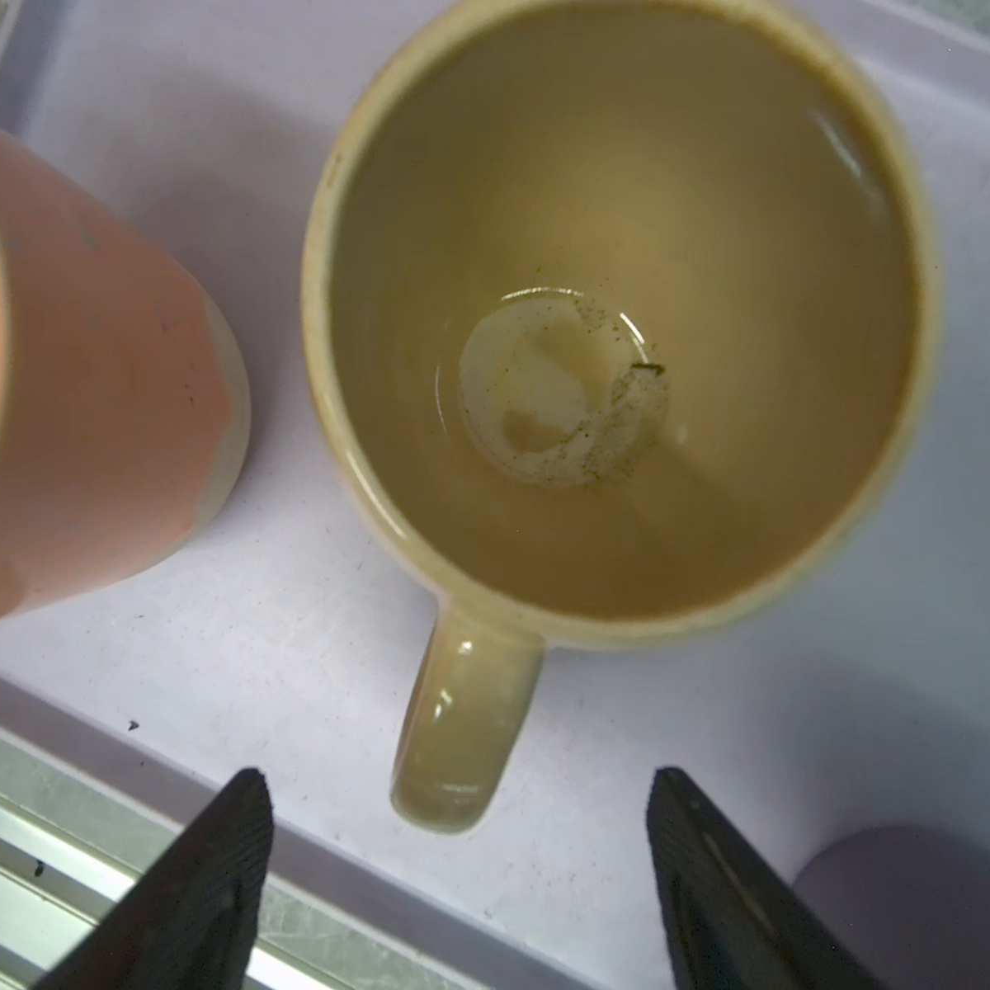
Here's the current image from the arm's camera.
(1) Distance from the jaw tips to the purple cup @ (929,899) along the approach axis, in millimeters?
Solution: 15 mm
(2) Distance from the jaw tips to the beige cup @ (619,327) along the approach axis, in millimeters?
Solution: 86 mm
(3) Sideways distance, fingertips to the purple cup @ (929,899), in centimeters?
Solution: 11.0 cm right
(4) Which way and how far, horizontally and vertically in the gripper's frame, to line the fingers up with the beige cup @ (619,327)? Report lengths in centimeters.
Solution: 4.1 cm right and 5.7 cm up
